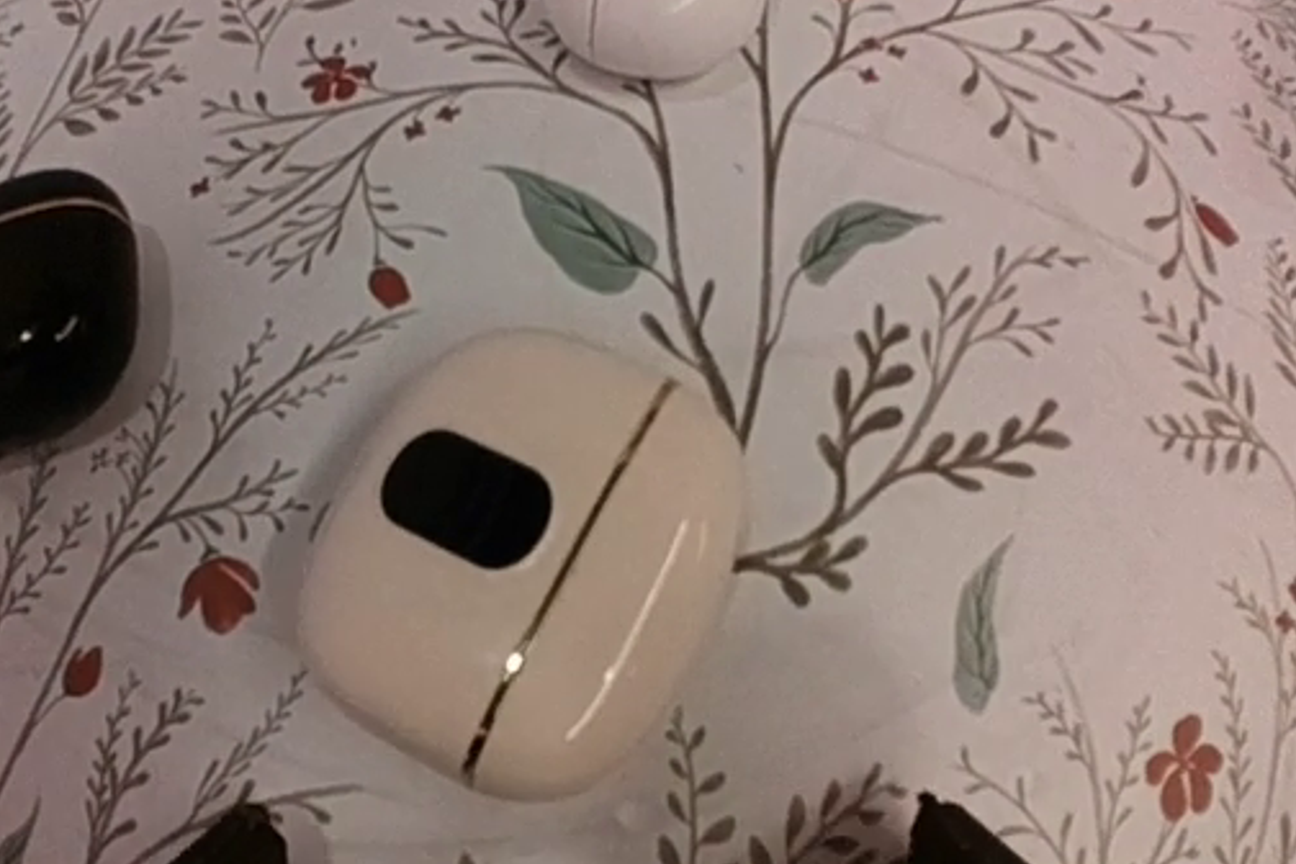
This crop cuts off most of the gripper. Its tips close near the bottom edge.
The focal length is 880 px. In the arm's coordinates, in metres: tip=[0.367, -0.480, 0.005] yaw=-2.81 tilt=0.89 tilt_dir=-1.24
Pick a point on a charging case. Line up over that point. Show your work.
Charging case: pixel (518, 585)
Where the gripper would land: (597, 855)
Gap right in the picture: about -0.008 m
Gap up in the picture: about 0.029 m
Picture right, in the arm's axes = (cos(yaw), sin(yaw)) = (cos(-2.81), sin(-2.81)) = (-0.946, -0.326)
Picture up, in the arm's axes = (-sin(yaw), cos(yaw)) = (0.326, -0.946)
Move = gap right * picture right + gap up * picture up = -0.008 * (-0.946, -0.326) + 0.029 * (0.326, -0.946) = (0.017, -0.025) m
Target = tip + move = (0.367, -0.480) + (0.017, -0.025) = (0.384, -0.505) m
Length of the move = sqrt(0.017^2 + (-0.025)^2) = 0.030 m
Already lined up (within 0.02 m)? 0.030 >= 0.02, so no
